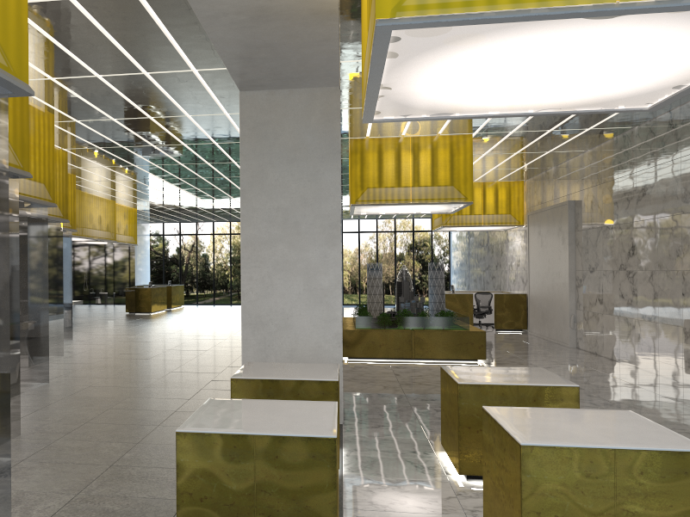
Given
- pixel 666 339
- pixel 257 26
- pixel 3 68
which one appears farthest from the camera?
pixel 666 339

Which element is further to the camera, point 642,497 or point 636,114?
point 636,114

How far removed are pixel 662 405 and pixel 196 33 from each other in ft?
34.2

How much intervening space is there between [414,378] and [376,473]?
807 cm

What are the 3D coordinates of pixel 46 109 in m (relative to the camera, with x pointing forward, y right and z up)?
(14.78, -6.26, 3.18)

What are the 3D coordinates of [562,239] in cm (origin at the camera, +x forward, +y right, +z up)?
(2527, 673, 59)

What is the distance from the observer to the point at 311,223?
11.9m

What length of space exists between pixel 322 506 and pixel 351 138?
14.9 metres

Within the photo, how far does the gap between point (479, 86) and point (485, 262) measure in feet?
106

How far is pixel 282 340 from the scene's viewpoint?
11845 mm

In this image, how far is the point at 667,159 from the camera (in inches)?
709

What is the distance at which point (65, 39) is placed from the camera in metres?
10.4

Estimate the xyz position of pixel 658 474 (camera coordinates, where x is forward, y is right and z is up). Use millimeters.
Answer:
(5792, 2186, -1553)

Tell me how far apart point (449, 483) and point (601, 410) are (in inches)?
87.9

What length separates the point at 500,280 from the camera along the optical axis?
35.6 metres

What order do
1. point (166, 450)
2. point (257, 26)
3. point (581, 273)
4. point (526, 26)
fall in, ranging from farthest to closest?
point (581, 273), point (166, 450), point (257, 26), point (526, 26)

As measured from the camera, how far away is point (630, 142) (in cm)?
2013

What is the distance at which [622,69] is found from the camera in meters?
6.89

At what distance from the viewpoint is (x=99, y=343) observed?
77.3 ft

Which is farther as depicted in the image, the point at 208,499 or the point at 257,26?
the point at 257,26

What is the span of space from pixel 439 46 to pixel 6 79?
3272mm

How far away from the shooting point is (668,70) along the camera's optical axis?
700 centimetres

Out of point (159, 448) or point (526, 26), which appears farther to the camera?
point (159, 448)
